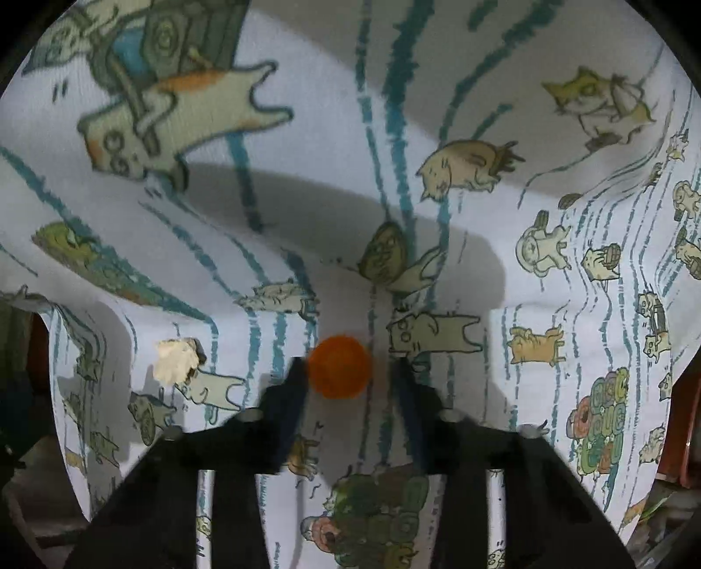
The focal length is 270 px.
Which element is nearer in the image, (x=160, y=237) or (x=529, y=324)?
(x=160, y=237)

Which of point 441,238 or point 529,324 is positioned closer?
point 441,238

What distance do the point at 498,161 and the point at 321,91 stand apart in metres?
0.067

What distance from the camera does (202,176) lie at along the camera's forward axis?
0.140 feet

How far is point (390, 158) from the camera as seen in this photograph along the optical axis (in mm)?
65

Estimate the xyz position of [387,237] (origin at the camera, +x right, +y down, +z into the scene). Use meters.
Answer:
(0.011, -0.017, 0.076)

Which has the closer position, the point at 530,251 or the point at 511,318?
the point at 530,251

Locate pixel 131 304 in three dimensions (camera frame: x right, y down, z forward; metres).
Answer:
(-0.135, 0.006, 0.126)

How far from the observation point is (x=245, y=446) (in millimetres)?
64

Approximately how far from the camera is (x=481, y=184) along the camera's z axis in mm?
87

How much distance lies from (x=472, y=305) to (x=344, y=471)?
0.107m

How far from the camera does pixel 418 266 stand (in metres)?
0.092

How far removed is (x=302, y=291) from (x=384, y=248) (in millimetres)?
60

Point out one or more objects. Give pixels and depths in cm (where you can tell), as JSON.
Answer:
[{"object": "cream crumpled scrap", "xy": [175, 361], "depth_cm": 14.5}, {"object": "cat-print sheet", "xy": [438, 66]}, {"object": "orange ball-shaped scrap", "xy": [340, 368], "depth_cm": 12.6}]

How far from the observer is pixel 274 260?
3.91 inches

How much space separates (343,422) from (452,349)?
68 millimetres

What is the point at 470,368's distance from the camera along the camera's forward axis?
12.9 cm

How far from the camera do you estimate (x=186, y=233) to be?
0.230ft
